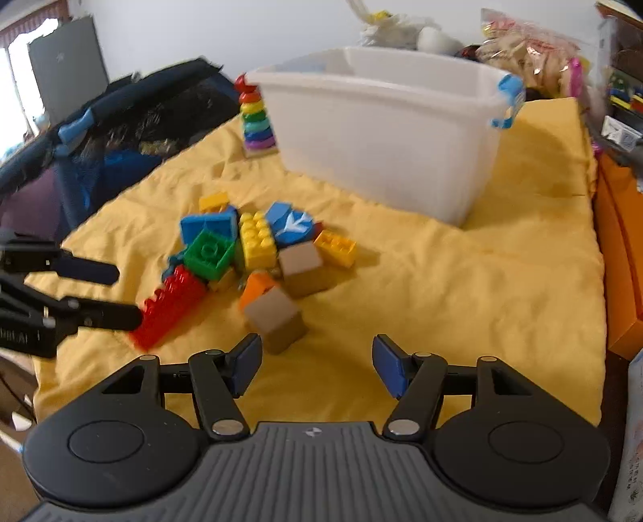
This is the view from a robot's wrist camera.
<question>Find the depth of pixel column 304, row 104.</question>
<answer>Approximately 26.0 centimeters</answer>
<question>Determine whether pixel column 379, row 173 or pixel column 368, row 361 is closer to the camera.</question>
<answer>Pixel column 368, row 361</answer>
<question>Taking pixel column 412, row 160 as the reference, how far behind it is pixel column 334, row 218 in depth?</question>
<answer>Approximately 4.9 centimeters</answer>
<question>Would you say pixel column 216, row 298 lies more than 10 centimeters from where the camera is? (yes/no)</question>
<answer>Yes</answer>
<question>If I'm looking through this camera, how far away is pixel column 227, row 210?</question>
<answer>Approximately 26.8 centimeters</answer>
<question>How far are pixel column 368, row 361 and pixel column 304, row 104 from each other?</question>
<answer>Approximately 23.8 centimeters</answer>
